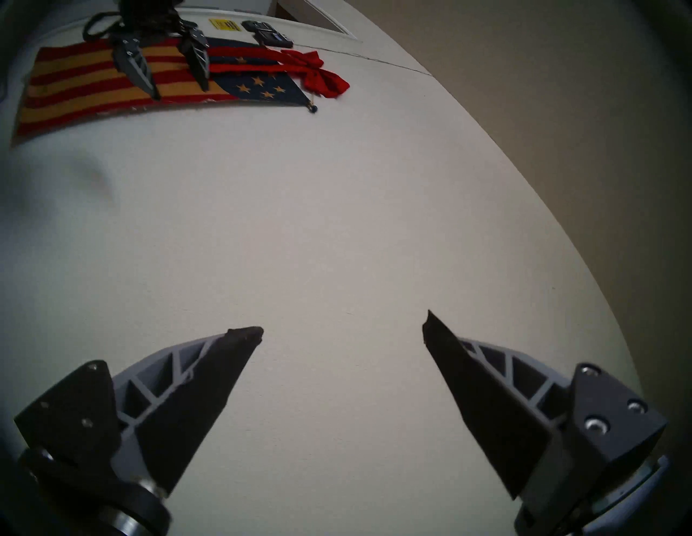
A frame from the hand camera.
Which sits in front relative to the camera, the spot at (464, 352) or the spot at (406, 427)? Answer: In the depth comparison of the spot at (464, 352) and the spot at (406, 427), the closer one is the spot at (464, 352).
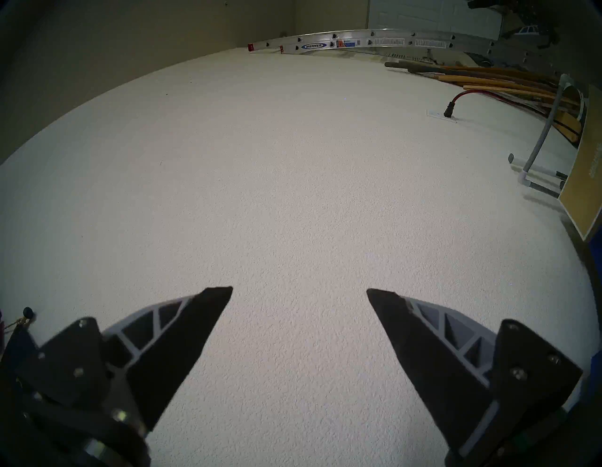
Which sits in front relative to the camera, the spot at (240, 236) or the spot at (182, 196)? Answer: In the depth comparison of the spot at (240, 236) and the spot at (182, 196), the closer one is the spot at (240, 236).
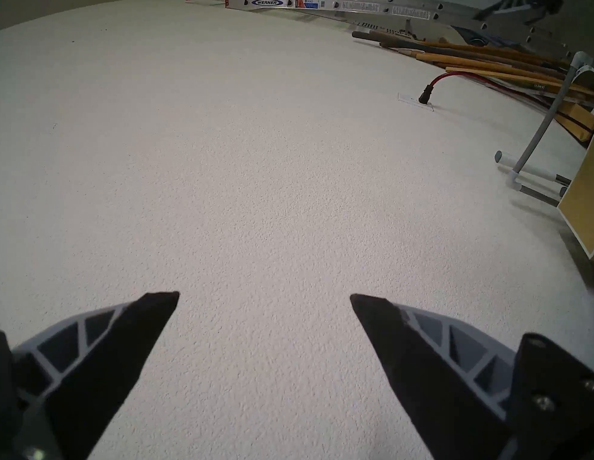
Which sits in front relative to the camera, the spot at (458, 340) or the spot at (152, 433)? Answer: In the depth comparison of the spot at (458, 340) and the spot at (152, 433), the closer one is the spot at (458, 340).
